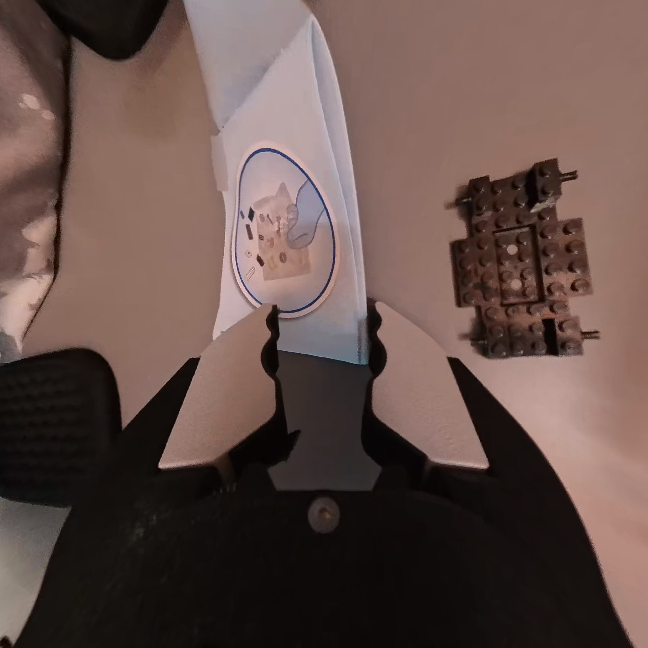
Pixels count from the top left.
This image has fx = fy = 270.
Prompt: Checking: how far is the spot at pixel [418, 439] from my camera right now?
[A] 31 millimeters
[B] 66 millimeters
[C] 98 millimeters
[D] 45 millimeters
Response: B

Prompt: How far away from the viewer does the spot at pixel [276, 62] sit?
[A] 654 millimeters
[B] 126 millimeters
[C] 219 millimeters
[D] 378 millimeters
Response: B

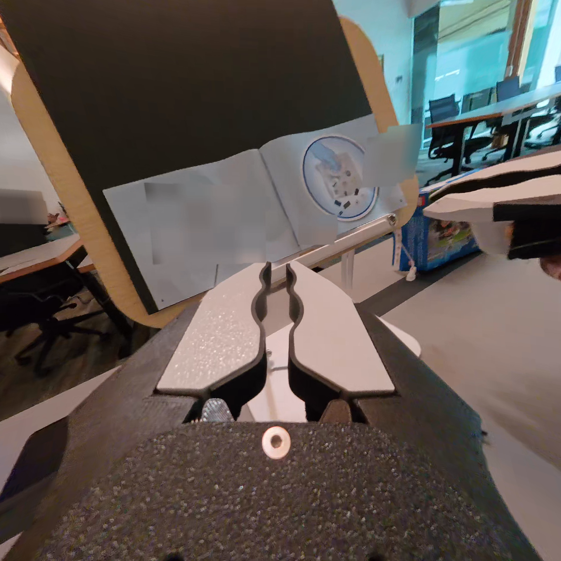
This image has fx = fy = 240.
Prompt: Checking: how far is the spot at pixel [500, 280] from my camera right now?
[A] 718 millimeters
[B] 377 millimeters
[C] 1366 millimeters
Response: B

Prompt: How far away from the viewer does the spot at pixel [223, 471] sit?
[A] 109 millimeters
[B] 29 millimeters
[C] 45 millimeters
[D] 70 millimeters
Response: C

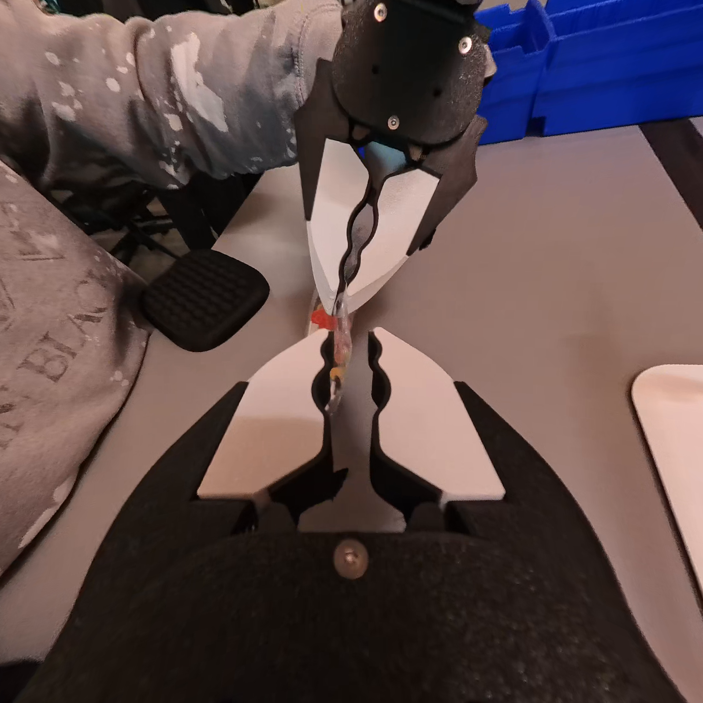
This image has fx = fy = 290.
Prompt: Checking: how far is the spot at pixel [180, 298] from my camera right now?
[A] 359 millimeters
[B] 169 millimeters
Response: A

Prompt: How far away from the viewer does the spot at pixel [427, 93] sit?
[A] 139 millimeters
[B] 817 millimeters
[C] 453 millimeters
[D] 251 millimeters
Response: A

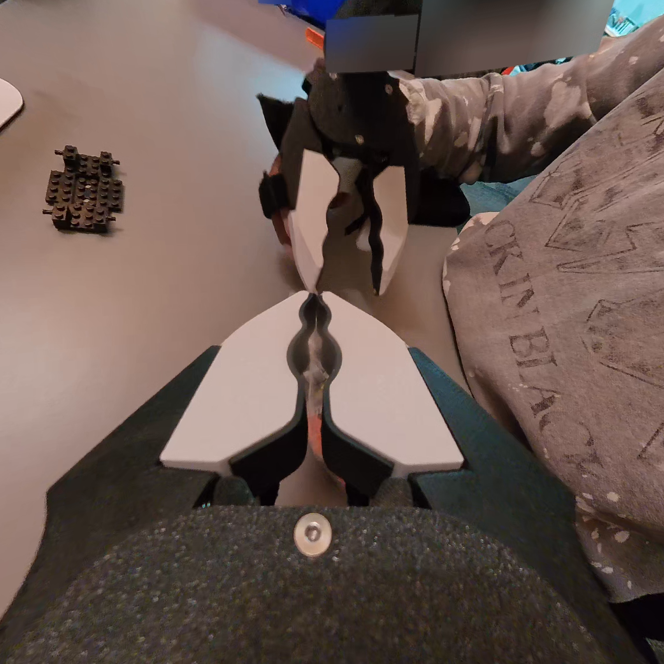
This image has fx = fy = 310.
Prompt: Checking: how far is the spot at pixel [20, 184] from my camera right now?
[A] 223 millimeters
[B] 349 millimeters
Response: A

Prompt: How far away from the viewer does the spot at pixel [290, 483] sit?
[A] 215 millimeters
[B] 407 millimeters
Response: A

